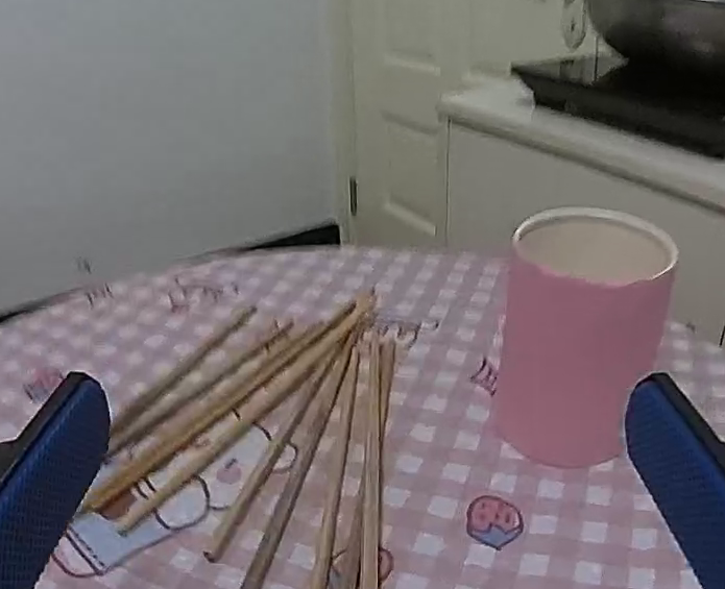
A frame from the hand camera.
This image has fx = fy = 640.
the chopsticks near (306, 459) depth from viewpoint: 323 millimetres
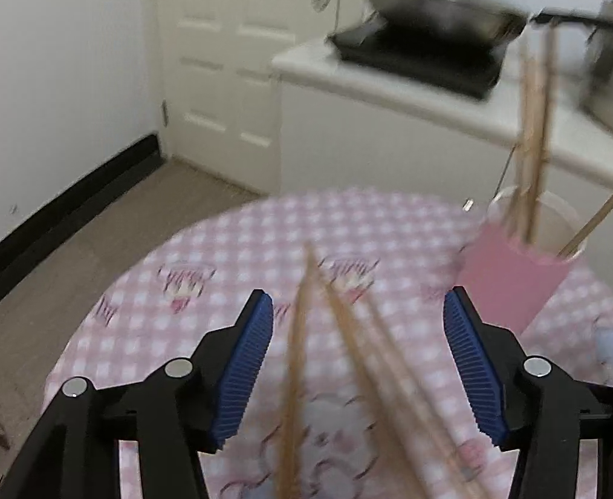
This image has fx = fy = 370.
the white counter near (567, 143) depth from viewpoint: 417 millimetres
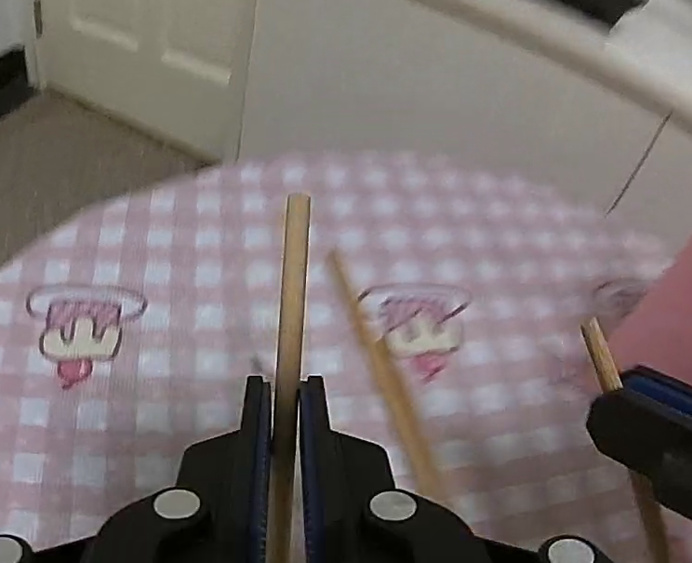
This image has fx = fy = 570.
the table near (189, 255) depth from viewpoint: 266 millimetres
